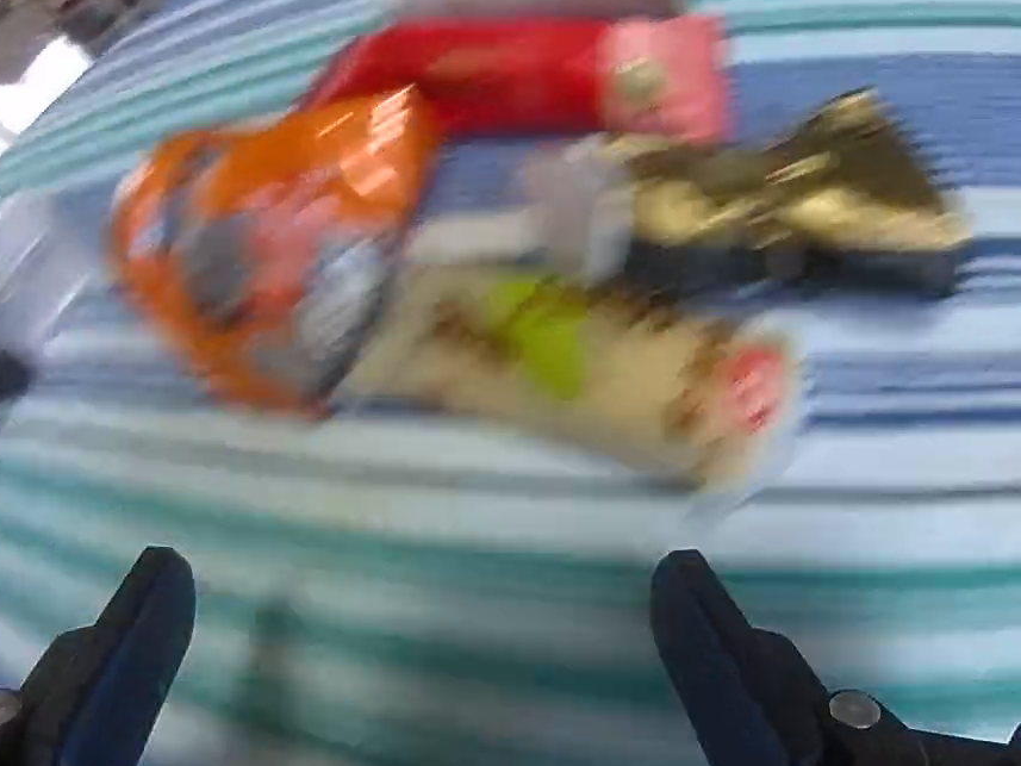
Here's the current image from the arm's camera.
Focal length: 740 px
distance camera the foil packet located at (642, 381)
The foil packet located at (642, 381) sits about 0.130 m away.
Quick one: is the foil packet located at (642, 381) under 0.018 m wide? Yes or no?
no
